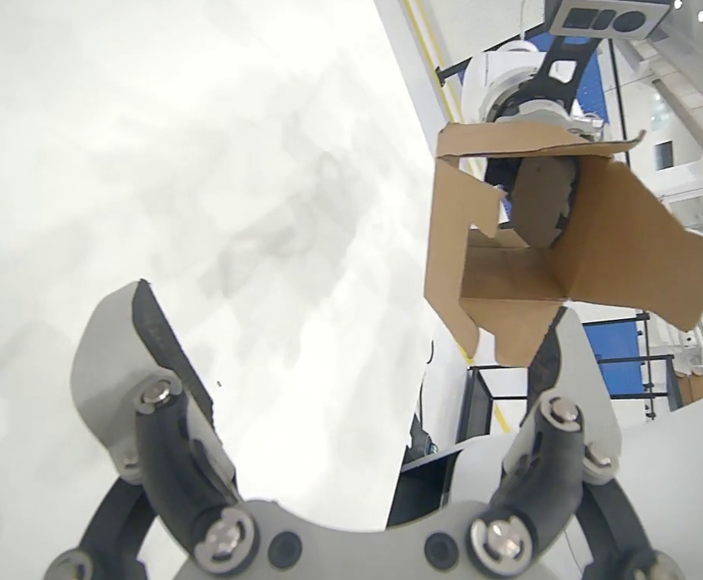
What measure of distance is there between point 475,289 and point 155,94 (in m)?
0.248

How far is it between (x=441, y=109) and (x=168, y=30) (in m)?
2.809

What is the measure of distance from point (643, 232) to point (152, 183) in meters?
0.272

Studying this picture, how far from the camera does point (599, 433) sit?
0.080 metres

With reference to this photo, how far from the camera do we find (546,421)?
80 millimetres

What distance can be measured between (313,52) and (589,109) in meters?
2.852

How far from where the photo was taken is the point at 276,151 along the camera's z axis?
1.130 feet

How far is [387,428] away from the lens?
443 millimetres

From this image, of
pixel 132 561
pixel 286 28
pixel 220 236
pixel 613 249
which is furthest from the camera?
pixel 286 28

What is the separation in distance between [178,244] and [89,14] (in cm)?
14.9

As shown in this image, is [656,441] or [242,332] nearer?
[242,332]

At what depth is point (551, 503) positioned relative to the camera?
6.3cm

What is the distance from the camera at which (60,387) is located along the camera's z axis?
0.179 m

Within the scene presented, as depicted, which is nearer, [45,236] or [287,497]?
[45,236]

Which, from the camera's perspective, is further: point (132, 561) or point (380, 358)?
point (380, 358)

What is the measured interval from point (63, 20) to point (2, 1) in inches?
1.24

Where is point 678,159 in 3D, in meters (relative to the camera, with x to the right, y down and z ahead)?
(4.284, -1.716, 4.415)

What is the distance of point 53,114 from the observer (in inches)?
7.73

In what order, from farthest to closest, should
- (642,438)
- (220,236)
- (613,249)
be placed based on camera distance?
(642,438), (220,236), (613,249)

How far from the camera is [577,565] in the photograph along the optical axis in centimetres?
43.2

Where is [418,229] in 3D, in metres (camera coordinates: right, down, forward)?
(0.112, -0.100, 0.611)

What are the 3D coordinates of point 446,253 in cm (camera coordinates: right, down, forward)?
(5.0, -1.9, 19.2)

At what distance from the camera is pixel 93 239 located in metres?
0.205
